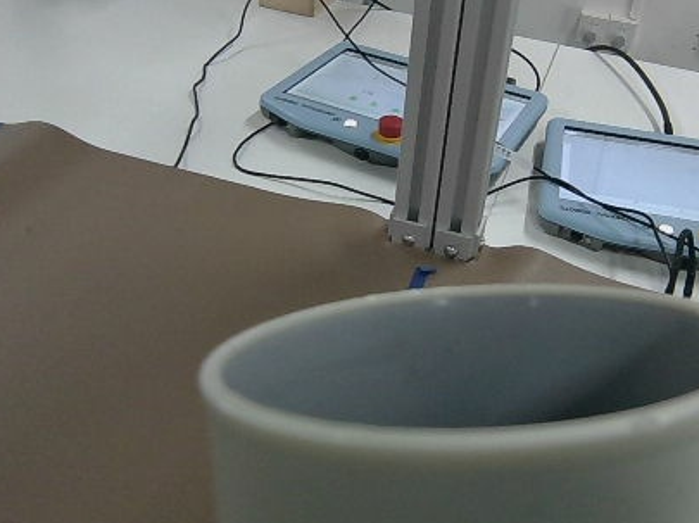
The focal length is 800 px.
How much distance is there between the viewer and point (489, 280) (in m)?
0.568

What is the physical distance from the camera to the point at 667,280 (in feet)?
2.404

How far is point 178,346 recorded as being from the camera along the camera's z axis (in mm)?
513

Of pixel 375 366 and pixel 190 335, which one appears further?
pixel 190 335

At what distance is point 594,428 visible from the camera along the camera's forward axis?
104 millimetres

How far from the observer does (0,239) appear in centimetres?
58.9

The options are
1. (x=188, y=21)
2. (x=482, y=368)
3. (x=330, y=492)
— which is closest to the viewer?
(x=330, y=492)

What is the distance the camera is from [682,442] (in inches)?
4.21

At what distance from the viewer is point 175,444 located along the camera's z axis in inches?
17.95

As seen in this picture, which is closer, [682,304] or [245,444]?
[245,444]

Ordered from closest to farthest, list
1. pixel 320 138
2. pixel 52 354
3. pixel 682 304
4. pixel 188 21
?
pixel 682 304 → pixel 52 354 → pixel 320 138 → pixel 188 21

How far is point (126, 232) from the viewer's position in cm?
60.2

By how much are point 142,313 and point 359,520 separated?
446 mm

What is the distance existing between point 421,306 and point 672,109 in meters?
0.986

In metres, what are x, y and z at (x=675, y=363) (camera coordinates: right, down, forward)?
(0.068, 0.021, 0.162)

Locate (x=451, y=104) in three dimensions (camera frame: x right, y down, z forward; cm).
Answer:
(6.6, -10.3, 51.2)

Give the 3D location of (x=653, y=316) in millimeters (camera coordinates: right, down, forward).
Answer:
(64, 12, 164)

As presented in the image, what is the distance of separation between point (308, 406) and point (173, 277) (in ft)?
1.355

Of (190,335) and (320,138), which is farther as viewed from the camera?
(320,138)

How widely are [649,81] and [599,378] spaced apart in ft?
3.187

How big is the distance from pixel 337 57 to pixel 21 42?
1.398ft

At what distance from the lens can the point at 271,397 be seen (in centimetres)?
16.0

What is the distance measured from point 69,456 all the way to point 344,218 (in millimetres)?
264
